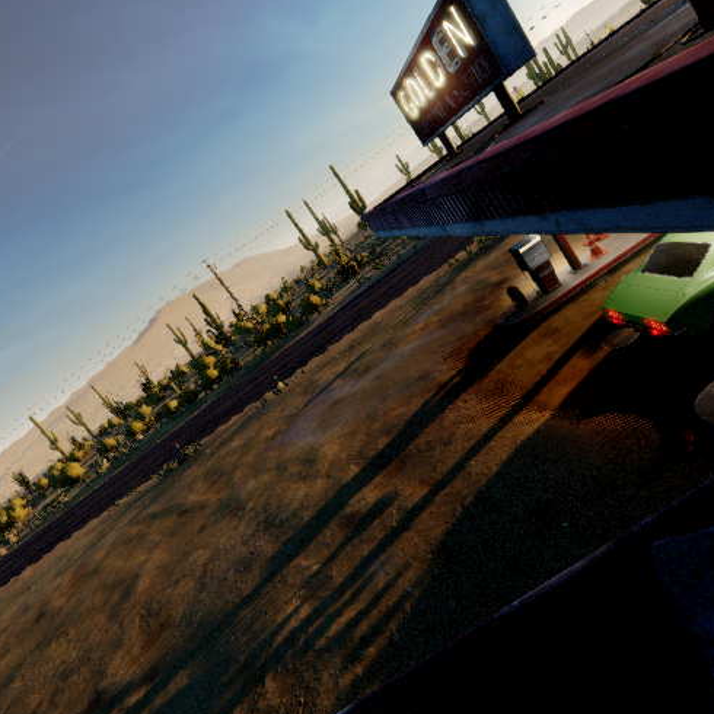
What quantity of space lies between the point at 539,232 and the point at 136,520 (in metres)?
21.5

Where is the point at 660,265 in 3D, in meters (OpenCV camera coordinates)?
(5.29, -1.61, 8.35)

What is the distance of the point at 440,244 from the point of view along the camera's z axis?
28.2 meters

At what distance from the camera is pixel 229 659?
28.7 feet

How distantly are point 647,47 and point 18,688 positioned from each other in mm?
20231

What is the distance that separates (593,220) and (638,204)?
0.51 meters

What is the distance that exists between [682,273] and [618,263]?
4.86 metres

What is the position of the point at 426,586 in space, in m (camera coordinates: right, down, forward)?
(1.03, 3.47, 7.32)

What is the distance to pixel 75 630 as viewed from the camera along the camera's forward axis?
48.2ft

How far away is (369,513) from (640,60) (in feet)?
27.7

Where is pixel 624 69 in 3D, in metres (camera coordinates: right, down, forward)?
(2.30, -2.49, 4.02)

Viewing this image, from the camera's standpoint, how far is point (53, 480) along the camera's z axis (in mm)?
52534

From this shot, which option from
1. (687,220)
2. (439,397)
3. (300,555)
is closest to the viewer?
(687,220)

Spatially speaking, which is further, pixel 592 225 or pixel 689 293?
pixel 689 293

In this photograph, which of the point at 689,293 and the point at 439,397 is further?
the point at 439,397

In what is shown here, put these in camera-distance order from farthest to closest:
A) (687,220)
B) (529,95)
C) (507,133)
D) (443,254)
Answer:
(443,254) → (529,95) → (507,133) → (687,220)

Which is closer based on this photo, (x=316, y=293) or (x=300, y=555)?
(x=300, y=555)

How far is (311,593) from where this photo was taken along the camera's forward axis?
886 centimetres

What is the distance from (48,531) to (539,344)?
3488cm

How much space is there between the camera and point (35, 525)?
37.1 metres

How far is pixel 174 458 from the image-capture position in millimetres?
25360

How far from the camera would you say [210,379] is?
37.6 m

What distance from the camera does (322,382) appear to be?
19.8 metres
